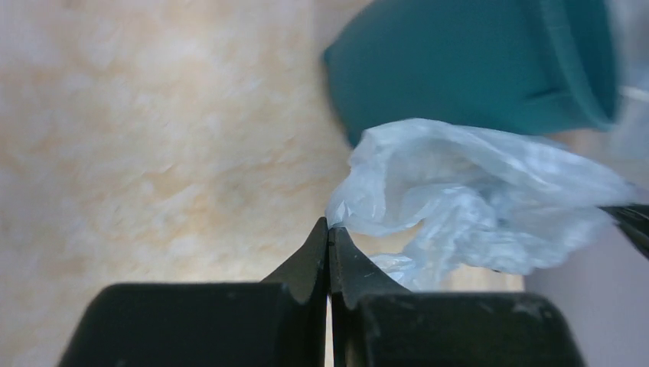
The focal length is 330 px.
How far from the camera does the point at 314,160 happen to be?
42.5 cm

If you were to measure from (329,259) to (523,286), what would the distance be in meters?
0.826

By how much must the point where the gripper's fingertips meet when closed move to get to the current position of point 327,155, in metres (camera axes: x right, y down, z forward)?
(-0.003, -0.056, 0.291)

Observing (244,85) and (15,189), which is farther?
(244,85)

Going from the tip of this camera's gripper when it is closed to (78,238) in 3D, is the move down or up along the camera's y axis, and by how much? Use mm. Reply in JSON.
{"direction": "down", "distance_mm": 25}

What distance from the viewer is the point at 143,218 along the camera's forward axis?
29.5 cm

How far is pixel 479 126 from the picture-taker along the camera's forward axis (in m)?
0.321

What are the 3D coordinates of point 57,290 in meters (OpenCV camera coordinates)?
(-0.210, 0.083, 0.251)

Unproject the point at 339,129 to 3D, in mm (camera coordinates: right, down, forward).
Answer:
(13, -75, 458)

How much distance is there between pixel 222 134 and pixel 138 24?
12.6 cm

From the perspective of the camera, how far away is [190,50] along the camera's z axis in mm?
340

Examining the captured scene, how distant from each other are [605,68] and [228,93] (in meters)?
0.419

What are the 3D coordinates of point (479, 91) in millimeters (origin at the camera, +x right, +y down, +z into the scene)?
(131, -81, 288)

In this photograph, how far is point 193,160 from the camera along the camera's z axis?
1.077ft

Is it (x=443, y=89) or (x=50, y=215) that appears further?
(x=443, y=89)

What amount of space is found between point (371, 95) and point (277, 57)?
0.130 metres

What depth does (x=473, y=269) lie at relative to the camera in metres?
0.630

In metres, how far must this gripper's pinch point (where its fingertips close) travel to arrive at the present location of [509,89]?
0.215

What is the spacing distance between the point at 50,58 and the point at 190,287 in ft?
1.099

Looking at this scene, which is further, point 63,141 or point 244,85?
point 244,85

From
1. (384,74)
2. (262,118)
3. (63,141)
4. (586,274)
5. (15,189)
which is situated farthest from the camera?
(586,274)

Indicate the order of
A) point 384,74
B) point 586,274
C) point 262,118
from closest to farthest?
point 384,74 → point 262,118 → point 586,274

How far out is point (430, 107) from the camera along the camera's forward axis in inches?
12.98

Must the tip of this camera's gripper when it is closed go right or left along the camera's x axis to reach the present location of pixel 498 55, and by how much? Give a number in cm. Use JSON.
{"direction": "right", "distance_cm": 13.4}

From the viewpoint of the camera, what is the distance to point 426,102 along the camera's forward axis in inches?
12.93

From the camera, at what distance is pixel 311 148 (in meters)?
0.424

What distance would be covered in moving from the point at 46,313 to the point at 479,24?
40.2 cm
